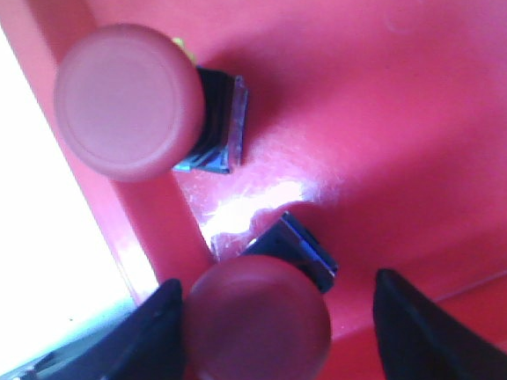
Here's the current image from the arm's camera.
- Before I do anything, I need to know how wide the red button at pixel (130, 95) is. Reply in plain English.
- Maybe 3.7 centimeters.
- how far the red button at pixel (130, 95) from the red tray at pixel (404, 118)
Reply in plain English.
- I'd say 10.8 centimeters.
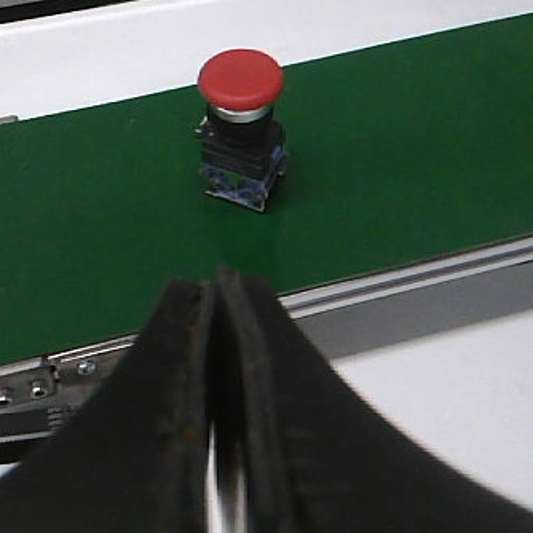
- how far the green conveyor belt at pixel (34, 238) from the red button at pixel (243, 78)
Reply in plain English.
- I'd say 13.1 centimeters.
